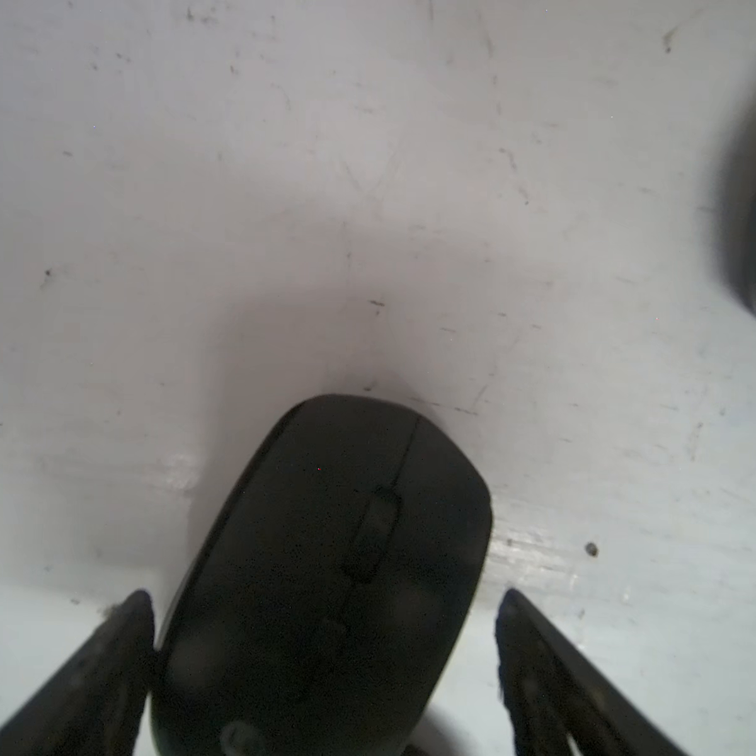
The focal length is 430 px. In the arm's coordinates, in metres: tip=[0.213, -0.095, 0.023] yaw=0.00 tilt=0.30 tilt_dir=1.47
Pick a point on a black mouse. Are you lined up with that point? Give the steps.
Black mouse: at (309, 498)
Where the gripper would land: (323, 609)
Gap right in the picture ≈ -0.003 m
Gap up in the picture ≈ 0.028 m
Picture right, in the arm's axes = (cos(yaw), sin(yaw)) = (cos(0.00), sin(0.00)) = (1.000, 0.000)
Picture up, in the arm's axes = (-sin(yaw), cos(yaw)) = (0.000, 1.000)
Move = gap right × picture right + gap up × picture up = -0.003 × (1.000, 0.000) + 0.028 × (0.000, 1.000) = (-0.003, 0.028) m
Target = tip + move = (0.213, -0.095) + (-0.003, 0.028) = (0.210, -0.067) m
Distance to move = √((-0.003)² + 0.028²) = 0.028 m
Lined up (within 0.02 m)? 0.028 ≥ 0.02, so no
